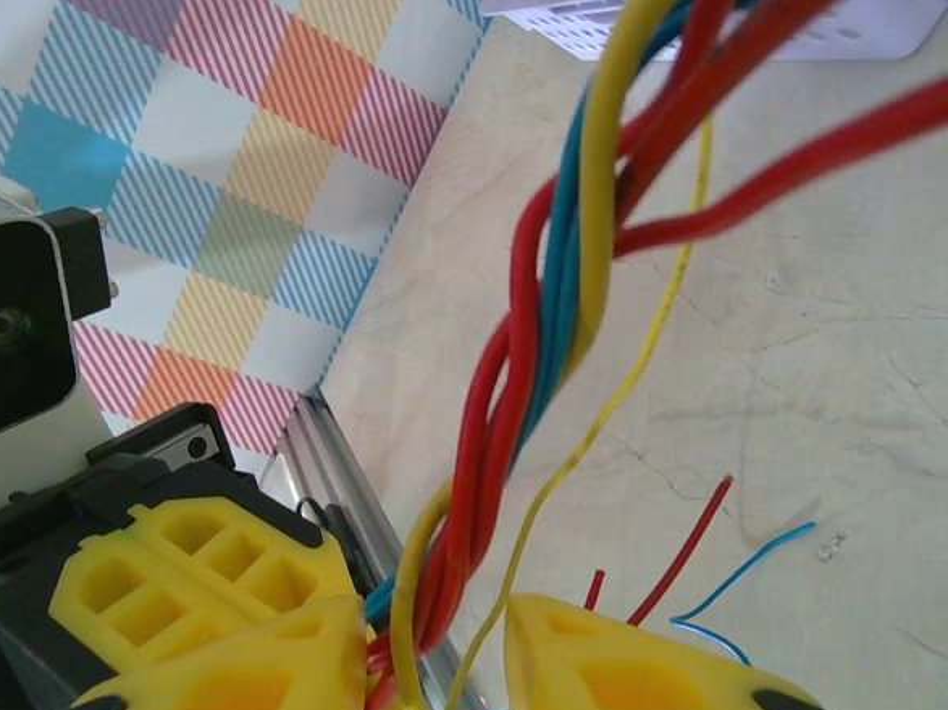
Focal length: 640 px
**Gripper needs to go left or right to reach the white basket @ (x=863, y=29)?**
right

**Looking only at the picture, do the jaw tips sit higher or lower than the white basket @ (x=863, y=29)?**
lower

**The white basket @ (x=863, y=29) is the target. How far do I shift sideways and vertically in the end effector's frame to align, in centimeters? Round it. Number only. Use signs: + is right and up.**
16, 9

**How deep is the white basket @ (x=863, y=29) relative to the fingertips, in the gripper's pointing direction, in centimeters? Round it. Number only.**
20

